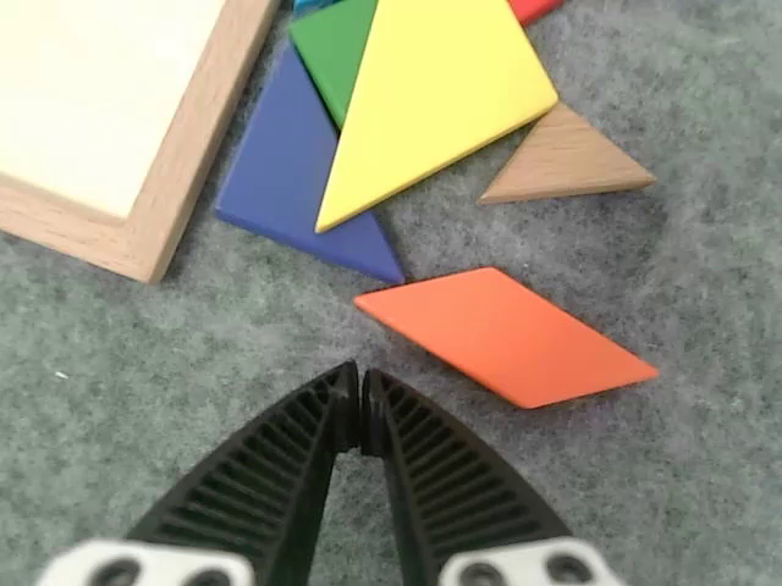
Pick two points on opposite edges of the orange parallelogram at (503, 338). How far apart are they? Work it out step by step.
Actual size ~ 2.5 cm
Edges: (477, 381), (533, 292)
Size in the image = sqrt((533 - 477)**2 + (381 - 292)**2) = 105 px
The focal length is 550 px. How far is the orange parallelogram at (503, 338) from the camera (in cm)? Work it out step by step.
Depth = focal length * actual size / size in the image = 550 * 2.5 / 105 = 13.1 cm
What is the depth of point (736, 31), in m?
0.15
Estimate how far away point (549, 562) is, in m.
0.07
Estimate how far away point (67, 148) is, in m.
0.13
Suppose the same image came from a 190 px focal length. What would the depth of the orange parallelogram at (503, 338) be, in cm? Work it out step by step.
Depth = focal length * actual size / size in the image = 190 * 2.5 / 105 = 4.5 cm
